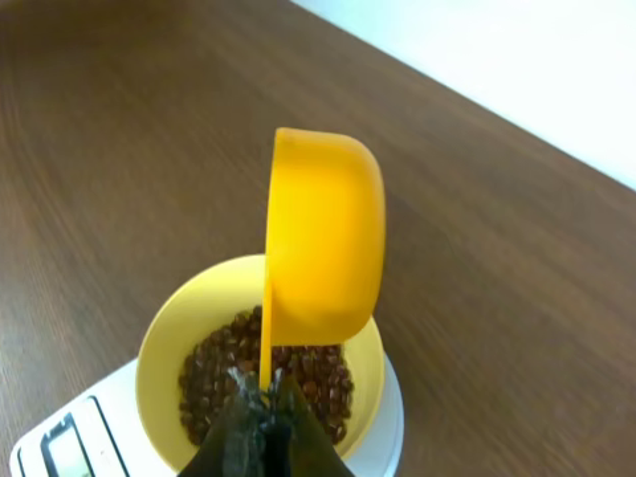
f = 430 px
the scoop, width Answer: 1.1 in
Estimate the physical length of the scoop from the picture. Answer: 2.2 in
